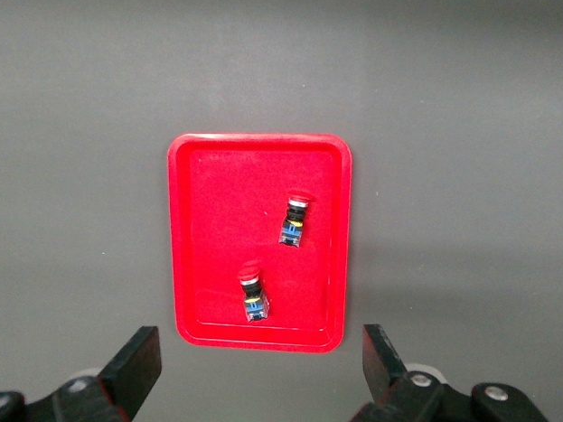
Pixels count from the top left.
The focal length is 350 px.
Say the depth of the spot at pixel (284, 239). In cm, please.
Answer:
51.5 cm
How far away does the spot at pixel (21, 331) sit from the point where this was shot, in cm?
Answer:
62.2 cm
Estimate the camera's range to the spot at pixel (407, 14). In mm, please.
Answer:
476 mm
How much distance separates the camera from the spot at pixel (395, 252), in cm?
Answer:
53.1 cm
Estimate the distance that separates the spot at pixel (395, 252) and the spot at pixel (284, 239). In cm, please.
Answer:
17.2 cm
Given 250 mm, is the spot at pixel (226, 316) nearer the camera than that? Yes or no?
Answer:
no
